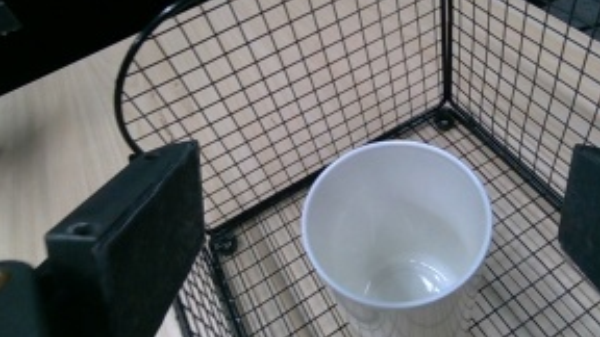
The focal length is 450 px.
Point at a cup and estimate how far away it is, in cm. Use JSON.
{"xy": [396, 246], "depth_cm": 26.1}
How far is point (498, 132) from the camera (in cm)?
32.4
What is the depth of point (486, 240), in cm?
16.0
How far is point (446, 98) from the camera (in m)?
0.340
